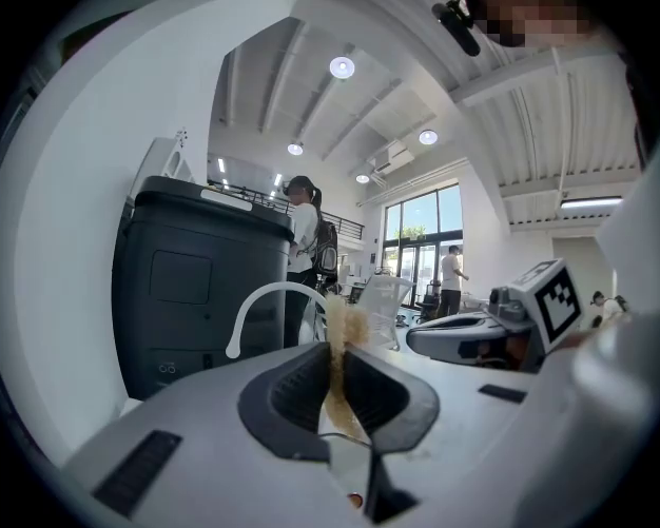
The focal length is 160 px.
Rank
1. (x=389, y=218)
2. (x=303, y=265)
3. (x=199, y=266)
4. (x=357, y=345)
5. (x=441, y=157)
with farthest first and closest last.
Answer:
(x=389, y=218) → (x=441, y=157) → (x=303, y=265) → (x=199, y=266) → (x=357, y=345)

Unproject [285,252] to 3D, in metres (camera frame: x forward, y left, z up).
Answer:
(0.564, 0.164, 0.042)

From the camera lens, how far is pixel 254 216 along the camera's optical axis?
39.2 centimetres

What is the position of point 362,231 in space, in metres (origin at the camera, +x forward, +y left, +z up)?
(7.564, -1.585, 1.614)

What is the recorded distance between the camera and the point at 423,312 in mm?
3715

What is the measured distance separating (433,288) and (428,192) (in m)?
3.581

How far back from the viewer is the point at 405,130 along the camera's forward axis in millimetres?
3643

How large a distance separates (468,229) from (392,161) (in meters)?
3.430

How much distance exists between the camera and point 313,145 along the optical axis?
17.432ft

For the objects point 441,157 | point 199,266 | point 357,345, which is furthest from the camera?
point 441,157

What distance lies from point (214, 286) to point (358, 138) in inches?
246.84

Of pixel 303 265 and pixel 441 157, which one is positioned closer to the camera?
pixel 303 265

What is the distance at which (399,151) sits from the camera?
4317 millimetres

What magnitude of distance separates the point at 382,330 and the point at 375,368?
1.103 m

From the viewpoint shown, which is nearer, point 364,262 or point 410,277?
point 410,277

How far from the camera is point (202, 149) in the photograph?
1800mm

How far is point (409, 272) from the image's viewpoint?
545.2cm

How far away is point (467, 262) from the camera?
3397 millimetres

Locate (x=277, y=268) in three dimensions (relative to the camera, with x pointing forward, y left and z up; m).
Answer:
(0.527, 0.179, -0.015)

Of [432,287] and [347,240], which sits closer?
[432,287]

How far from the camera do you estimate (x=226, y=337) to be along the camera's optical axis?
38.7 centimetres

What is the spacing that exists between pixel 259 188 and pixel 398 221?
228.02 inches

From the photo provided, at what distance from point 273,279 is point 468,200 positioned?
17.582 ft
